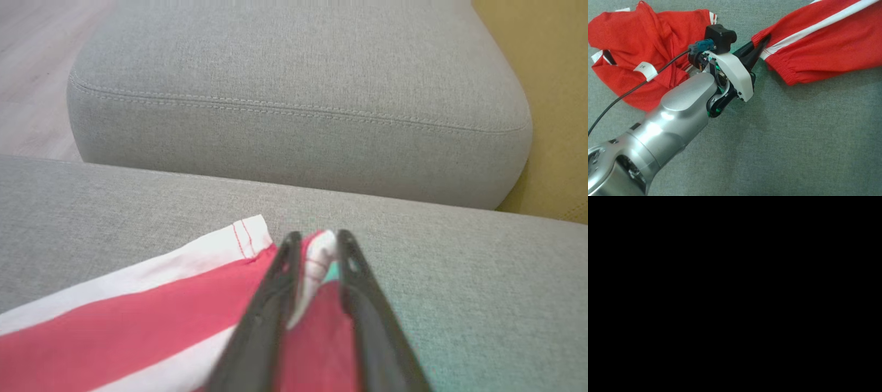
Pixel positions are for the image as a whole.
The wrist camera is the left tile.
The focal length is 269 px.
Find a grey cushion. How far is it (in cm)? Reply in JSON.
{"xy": [294, 109], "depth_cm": 27.0}
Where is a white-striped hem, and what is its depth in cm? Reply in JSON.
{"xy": [251, 236], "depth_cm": 13.7}
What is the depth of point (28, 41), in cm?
83.1
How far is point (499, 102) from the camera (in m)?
0.298
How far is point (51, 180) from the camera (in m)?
0.152
